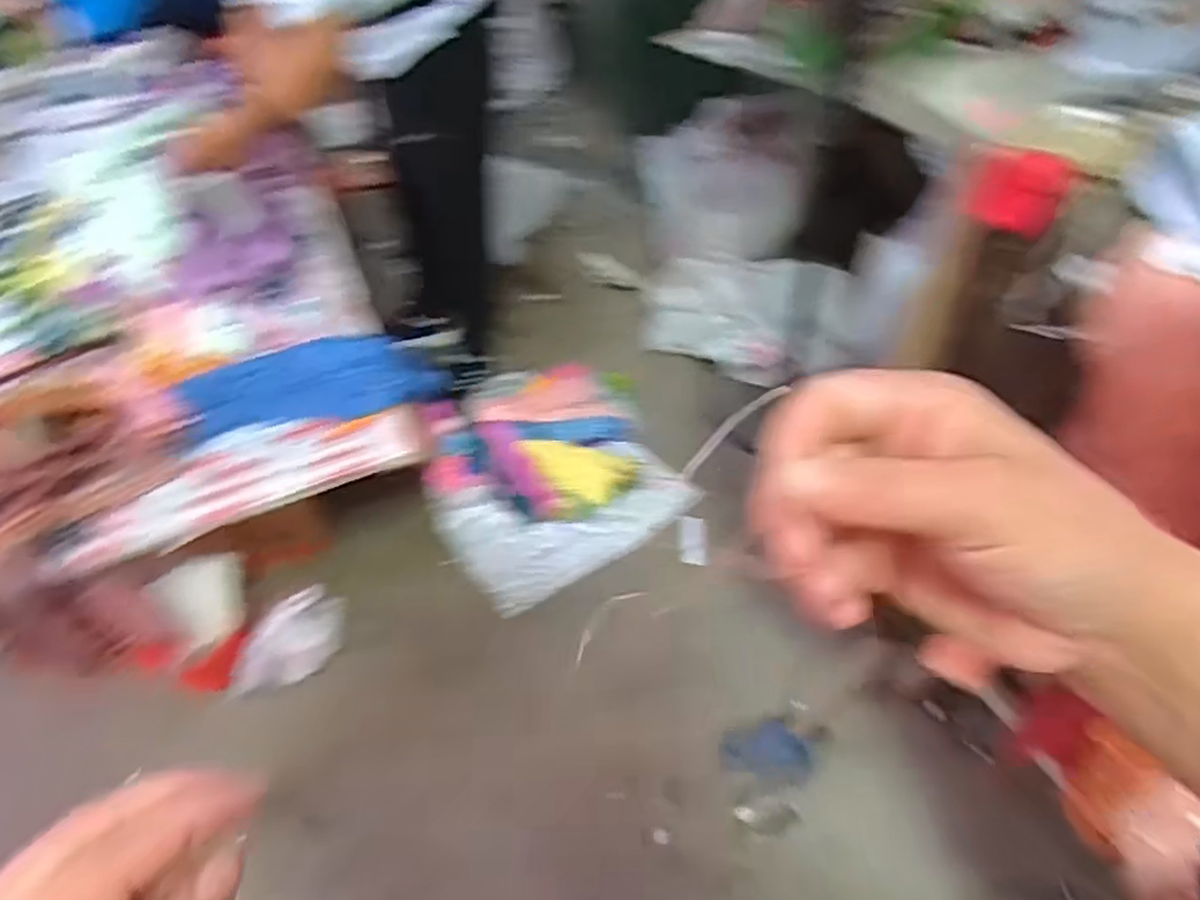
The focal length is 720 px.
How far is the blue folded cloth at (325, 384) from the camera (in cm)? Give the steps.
Endpoints: (186, 412), (439, 372)
True span ≈ 38.8 cm
Apparent span = √((439 − 186)² + (412 − 372)²) = 256 px
Depth = focal length × true span / apparent span = 720 × 38.8 / 256 = 109.1 cm
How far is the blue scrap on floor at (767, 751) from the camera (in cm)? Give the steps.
Endpoints: (721, 739), (814, 761)
True span ≈ 17.1 cm
Apparent span = √((814 − 721)² + (761 − 739)²) = 96 px
Depth = focal length × true span / apparent span = 720 × 17.1 / 96 = 128.3 cm
